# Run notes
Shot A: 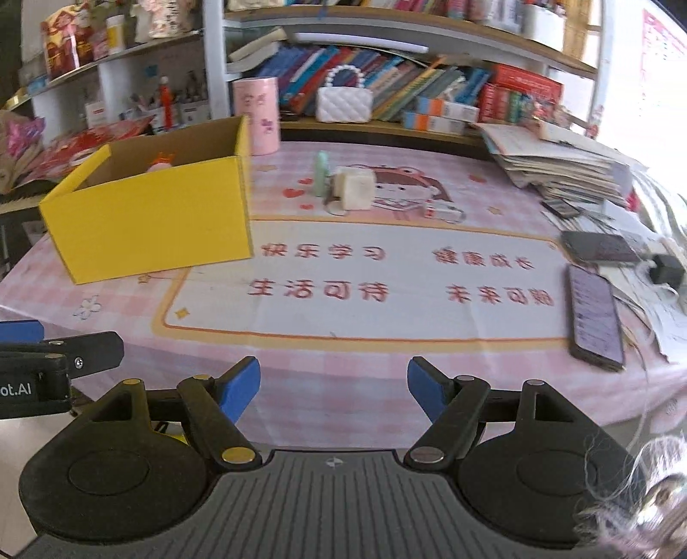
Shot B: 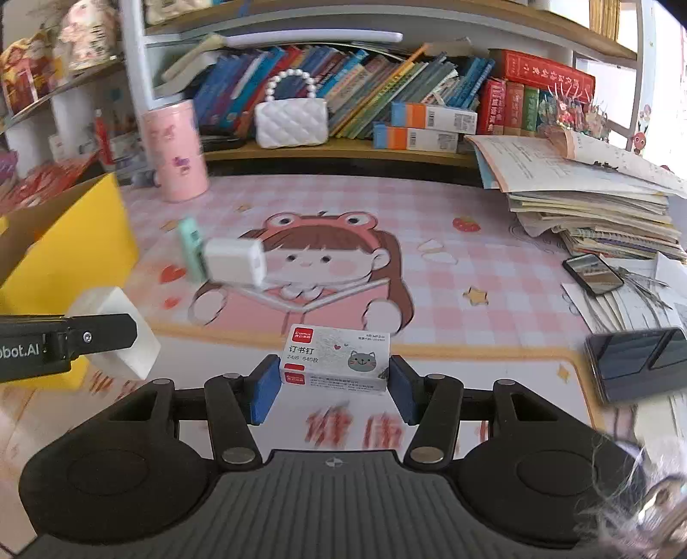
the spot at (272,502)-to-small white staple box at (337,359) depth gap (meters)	0.088
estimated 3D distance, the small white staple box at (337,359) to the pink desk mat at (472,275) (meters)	0.227
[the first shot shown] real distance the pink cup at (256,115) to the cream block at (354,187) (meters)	0.303
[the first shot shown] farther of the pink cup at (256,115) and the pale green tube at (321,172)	pink cup
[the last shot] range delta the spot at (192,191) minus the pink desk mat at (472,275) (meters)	0.168
